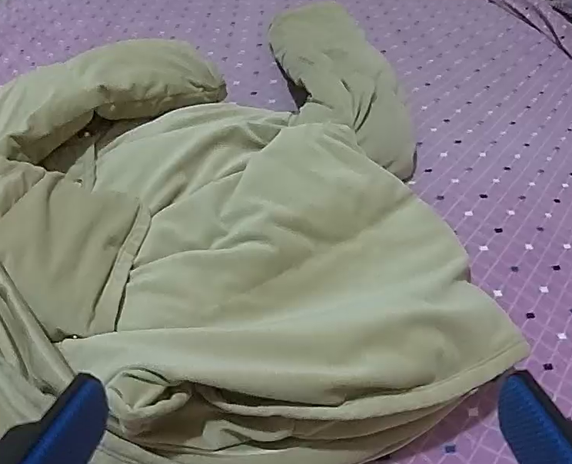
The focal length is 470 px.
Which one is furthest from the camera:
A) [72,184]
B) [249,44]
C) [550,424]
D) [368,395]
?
[249,44]

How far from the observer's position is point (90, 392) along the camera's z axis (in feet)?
0.335

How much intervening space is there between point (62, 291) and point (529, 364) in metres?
0.351

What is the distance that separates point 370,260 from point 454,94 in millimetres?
397

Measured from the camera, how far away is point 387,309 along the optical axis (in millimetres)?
264

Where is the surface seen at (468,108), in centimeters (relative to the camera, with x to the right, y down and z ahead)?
(24.6, -16.8, 59.3)

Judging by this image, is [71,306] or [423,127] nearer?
[71,306]

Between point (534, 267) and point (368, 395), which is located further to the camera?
point (534, 267)

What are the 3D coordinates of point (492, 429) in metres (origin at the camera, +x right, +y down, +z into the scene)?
(0.149, 0.143, 0.298)

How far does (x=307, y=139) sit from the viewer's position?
1.290 feet

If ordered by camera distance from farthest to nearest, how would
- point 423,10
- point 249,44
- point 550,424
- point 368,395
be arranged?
1. point 423,10
2. point 249,44
3. point 368,395
4. point 550,424

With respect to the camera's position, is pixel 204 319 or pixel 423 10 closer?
pixel 204 319

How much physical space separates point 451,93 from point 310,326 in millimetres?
494

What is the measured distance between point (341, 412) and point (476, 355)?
9.8 cm

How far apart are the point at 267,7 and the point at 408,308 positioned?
29.89 inches

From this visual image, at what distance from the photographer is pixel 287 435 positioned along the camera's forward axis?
236mm

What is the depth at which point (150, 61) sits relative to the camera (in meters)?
0.469

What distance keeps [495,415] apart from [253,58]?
582 millimetres

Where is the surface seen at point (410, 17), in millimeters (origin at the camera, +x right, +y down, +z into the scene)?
(241, -420, 834)

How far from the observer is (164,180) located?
0.405 meters

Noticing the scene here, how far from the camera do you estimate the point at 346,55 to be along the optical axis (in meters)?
0.527

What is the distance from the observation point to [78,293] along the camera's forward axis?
294mm

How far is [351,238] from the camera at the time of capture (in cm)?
34.5
